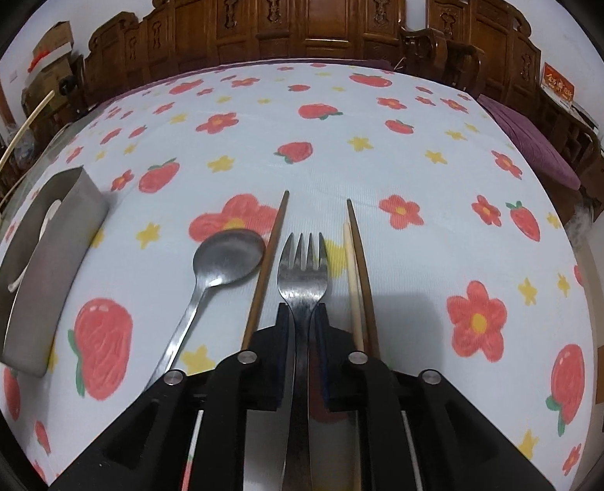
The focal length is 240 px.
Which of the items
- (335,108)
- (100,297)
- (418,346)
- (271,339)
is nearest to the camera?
(271,339)

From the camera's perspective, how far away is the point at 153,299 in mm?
136

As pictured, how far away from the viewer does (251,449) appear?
8.7 cm

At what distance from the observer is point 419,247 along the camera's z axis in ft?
0.496

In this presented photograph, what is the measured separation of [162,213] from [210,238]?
0.211ft

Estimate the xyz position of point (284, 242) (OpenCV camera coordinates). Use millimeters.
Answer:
(-12, -2, 156)

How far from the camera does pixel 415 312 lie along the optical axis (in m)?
0.126

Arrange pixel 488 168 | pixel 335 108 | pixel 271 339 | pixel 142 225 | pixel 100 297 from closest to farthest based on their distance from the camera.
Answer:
pixel 271 339, pixel 100 297, pixel 142 225, pixel 488 168, pixel 335 108

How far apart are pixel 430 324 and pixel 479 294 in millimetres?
48

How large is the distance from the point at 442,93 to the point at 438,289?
44.1 cm

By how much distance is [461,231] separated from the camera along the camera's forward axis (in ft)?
0.519

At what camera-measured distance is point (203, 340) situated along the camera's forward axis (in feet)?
0.400

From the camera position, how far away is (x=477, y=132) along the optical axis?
257 mm

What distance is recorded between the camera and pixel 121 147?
0.267 metres

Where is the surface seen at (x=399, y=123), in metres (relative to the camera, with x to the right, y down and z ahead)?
(0.119, -0.151, 0.249)

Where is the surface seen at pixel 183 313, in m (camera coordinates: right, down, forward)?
(-0.073, 0.041, 0.131)

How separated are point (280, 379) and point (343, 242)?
102 mm

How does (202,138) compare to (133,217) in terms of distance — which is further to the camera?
(202,138)

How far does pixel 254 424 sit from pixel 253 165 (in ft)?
0.647

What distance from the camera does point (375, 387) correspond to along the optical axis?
0.203 ft

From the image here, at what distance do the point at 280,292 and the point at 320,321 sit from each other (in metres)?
0.033

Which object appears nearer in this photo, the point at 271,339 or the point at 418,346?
the point at 271,339

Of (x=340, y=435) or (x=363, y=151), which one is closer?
(x=340, y=435)
